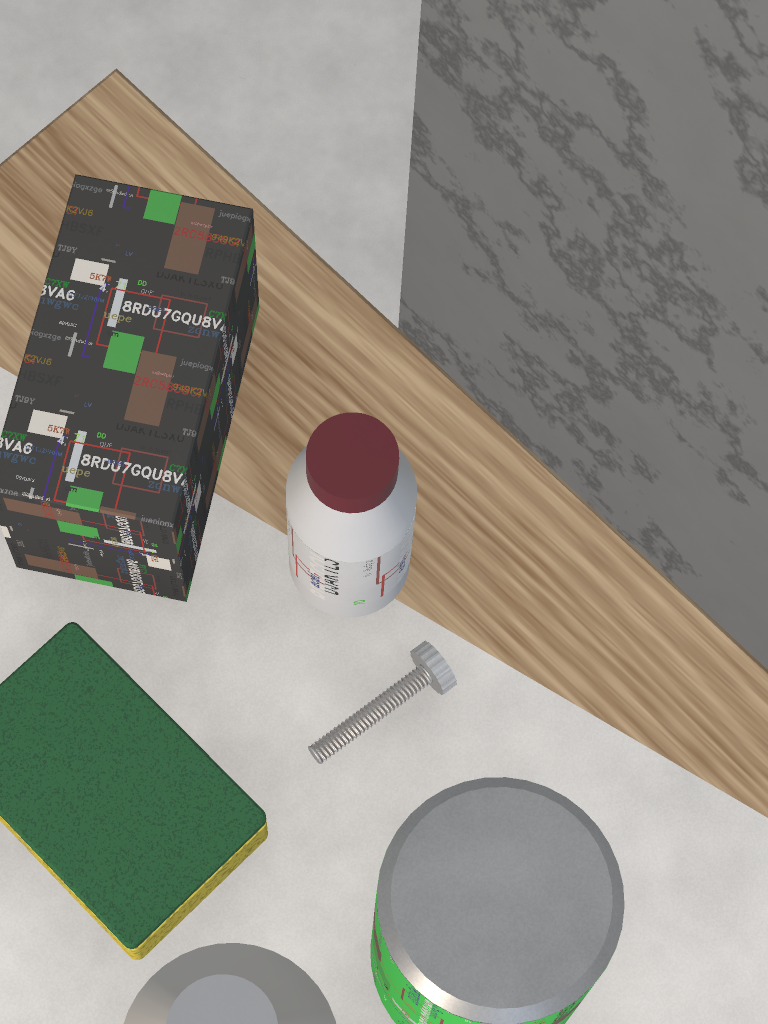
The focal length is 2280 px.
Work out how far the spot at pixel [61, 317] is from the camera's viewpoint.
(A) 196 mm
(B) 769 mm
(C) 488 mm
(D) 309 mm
B
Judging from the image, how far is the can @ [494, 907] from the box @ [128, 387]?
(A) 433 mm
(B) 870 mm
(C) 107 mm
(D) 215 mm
D
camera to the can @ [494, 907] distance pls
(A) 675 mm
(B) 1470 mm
A
